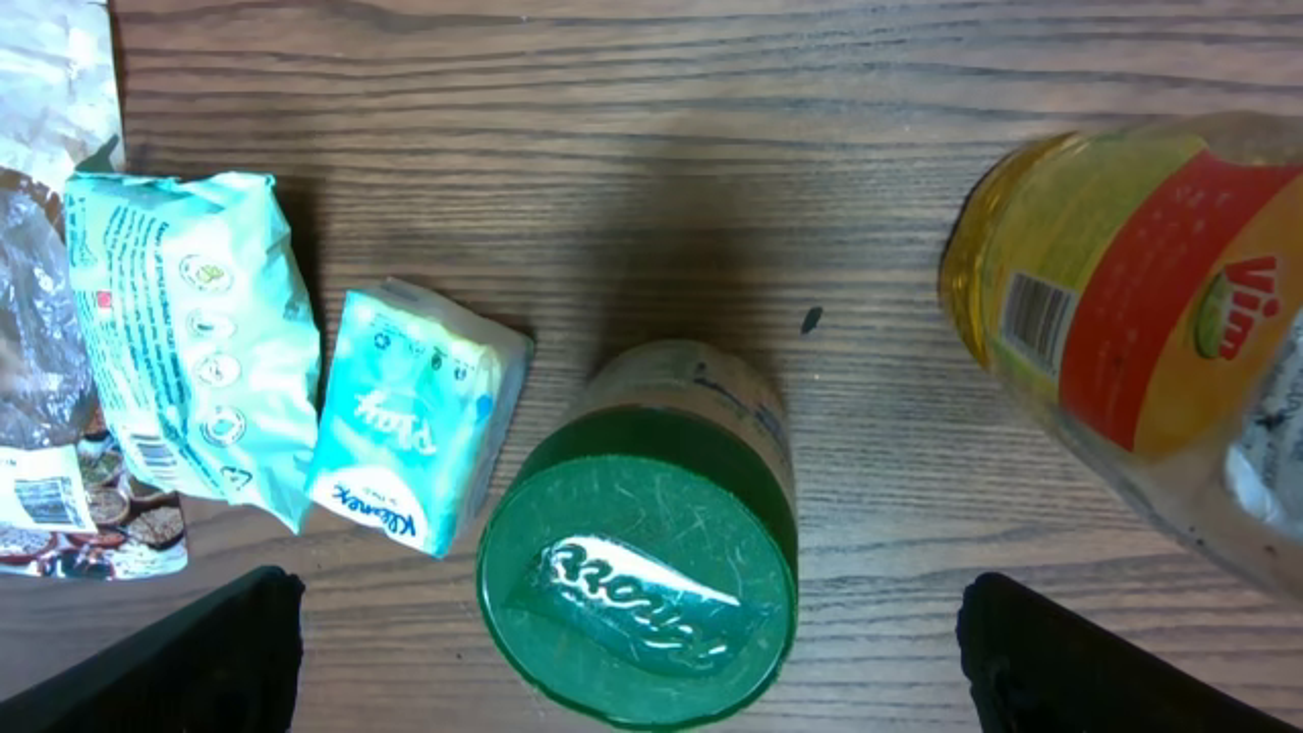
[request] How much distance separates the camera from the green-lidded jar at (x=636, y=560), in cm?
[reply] Close to 12.6 cm.
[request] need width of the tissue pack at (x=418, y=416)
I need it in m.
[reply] It's about 0.054 m across.
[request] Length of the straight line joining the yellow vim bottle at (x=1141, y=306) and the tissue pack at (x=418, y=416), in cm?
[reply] roughly 17.1 cm
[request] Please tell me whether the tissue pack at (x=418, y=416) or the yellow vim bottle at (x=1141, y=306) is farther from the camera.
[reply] Farther: the tissue pack
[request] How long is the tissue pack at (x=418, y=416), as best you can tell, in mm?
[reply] It measures roughly 76 mm.
